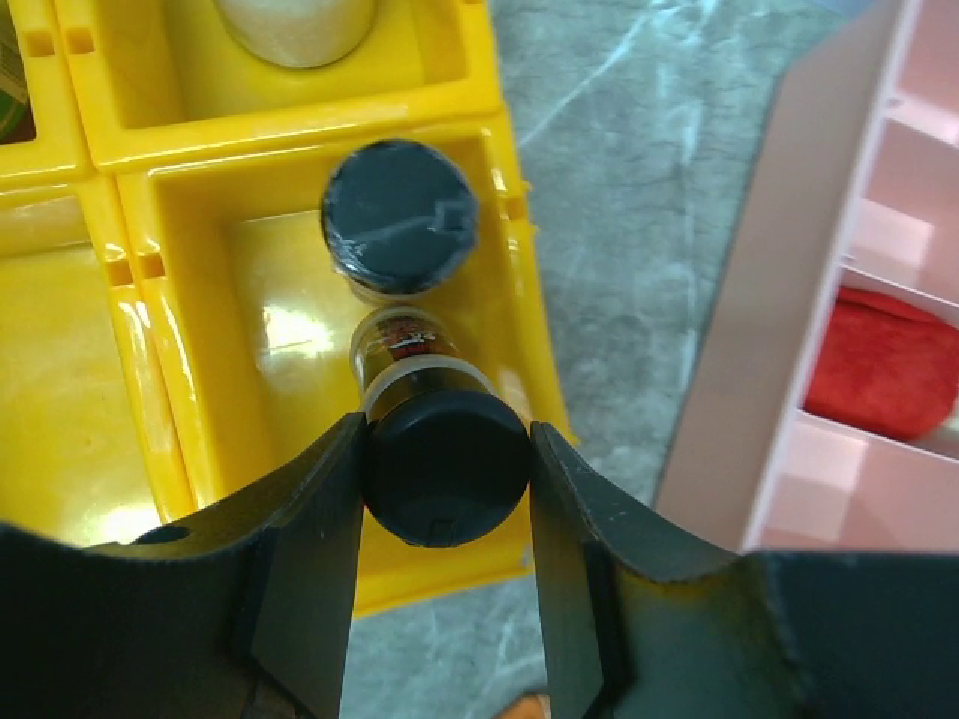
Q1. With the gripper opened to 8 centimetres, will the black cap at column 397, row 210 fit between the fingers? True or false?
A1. true

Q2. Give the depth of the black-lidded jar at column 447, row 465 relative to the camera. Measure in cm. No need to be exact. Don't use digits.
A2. thirteen centimetres

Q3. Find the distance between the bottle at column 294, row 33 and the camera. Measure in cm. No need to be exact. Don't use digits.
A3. twenty-one centimetres

